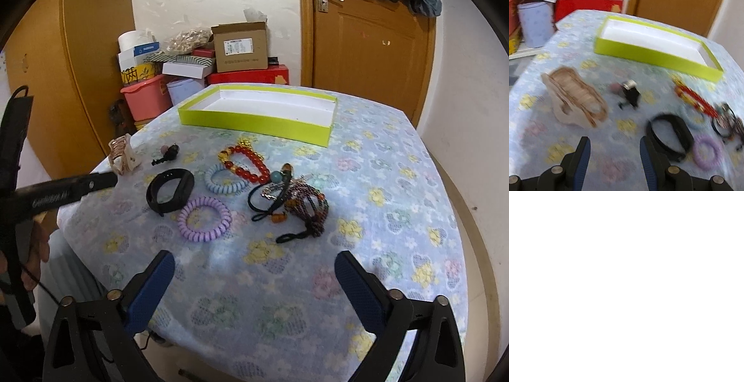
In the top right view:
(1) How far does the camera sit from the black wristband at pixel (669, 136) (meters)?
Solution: 0.188
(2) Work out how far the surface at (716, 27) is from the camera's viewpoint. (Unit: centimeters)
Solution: 129.3
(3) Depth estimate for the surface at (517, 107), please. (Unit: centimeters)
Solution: 16.5
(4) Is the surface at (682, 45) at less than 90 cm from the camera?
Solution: Yes.
